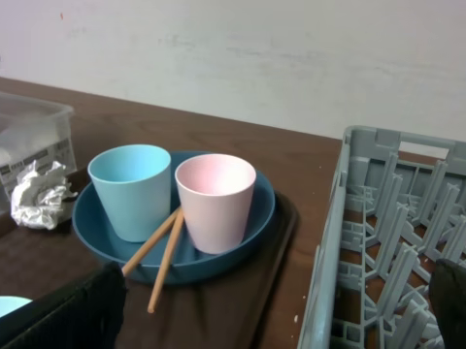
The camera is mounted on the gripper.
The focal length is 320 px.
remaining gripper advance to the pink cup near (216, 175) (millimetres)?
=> Roughly 224 millimeters.
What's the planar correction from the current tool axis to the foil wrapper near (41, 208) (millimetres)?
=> Left 229 millimeters, down 90 millimeters.
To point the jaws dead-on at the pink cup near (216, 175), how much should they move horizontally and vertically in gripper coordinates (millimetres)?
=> Left 57 millimeters, down 67 millimeters.
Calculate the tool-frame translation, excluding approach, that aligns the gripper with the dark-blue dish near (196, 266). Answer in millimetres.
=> Left 63 millimeters, down 111 millimeters.
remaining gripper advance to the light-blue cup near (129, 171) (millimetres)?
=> Roughly 230 millimeters.
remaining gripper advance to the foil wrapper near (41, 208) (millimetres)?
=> Roughly 194 millimeters.
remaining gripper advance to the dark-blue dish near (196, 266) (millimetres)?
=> Roughly 137 millimeters.
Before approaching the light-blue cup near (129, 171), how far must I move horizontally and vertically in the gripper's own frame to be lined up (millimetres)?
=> Left 150 millimeters, down 65 millimeters.
